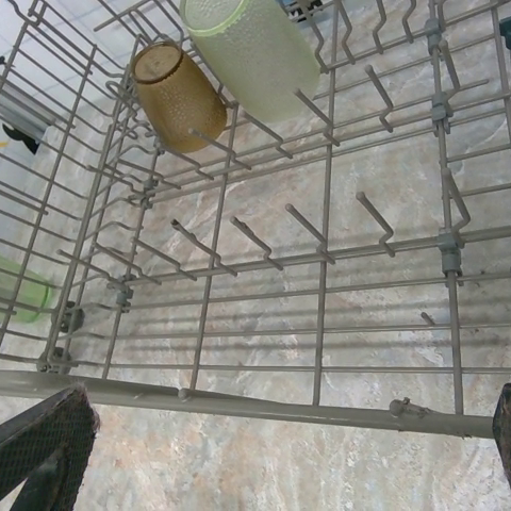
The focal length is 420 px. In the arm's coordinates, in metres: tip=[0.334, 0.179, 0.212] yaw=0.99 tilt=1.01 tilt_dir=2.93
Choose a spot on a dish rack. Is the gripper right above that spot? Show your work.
Dish rack: at (330, 254)
Where the gripper would land: (458, 440)
Offset right in the picture ≈ -0.069 m
Offset up in the picture ≈ 0.136 m
Picture right, in the arm's axes = (cos(yaw), sin(yaw)) = (cos(0.99), sin(0.99)) = (0.549, 0.836)
Picture up, in the arm's axes = (-sin(yaw), cos(yaw)) = (-0.836, 0.549)
Move = offset right · picture right + offset up · picture up = -0.069 · (0.549, 0.836) + 0.136 · (-0.836, 0.549) = (-0.152, 0.017) m
New position = tip + move = (0.334, 0.179) + (-0.152, 0.017) = (0.182, 0.196) m
Length of the move = √((-0.152)² + 0.017²) = 0.153 m
Lined up (within 0.02 m)? 0.153 ≥ 0.02, so no
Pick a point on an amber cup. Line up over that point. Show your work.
Amber cup: at (179, 100)
Where the gripper would land: (458, 440)
Offset right in the picture ≈ -0.166 m
Offset up in the picture ≈ 0.273 m
Picture right, in the arm's axes = (cos(yaw), sin(yaw)) = (cos(0.99), sin(0.99)) = (0.549, 0.836)
Picture up, in the arm's axes = (-sin(yaw), cos(yaw)) = (-0.836, 0.549)
Move = offset right · picture right + offset up · picture up = -0.166 · (0.549, 0.836) + 0.273 · (-0.836, 0.549) = (-0.319, 0.011) m
New position = tip + move = (0.334, 0.179) + (-0.319, 0.011) = (0.015, 0.190) m
Length of the move = √((-0.319)² + 0.011²) = 0.319 m
Lined up already (within 0.02 m)? 0.319 ≥ 0.02, so no
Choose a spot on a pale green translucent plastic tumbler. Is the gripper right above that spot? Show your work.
Pale green translucent plastic tumbler: at (254, 50)
Where the gripper would land: (458, 440)
Offset right in the picture ≈ -0.072 m
Offset up in the picture ≈ 0.256 m
Picture right, in the arm's axes = (cos(yaw), sin(yaw)) = (cos(0.99), sin(0.99)) = (0.549, 0.836)
Picture up, in the arm's axes = (-sin(yaw), cos(yaw)) = (-0.836, 0.549)
Move = offset right · picture right + offset up · picture up = -0.072 · (0.549, 0.836) + 0.256 · (-0.836, 0.549) = (-0.254, 0.080) m
New position = tip + move = (0.334, 0.179) + (-0.254, 0.080) = (0.080, 0.259) m
Length of the move = √((-0.254)² + 0.080²) = 0.266 m
Lined up (within 0.02 m)? 0.266 ≥ 0.02, so no
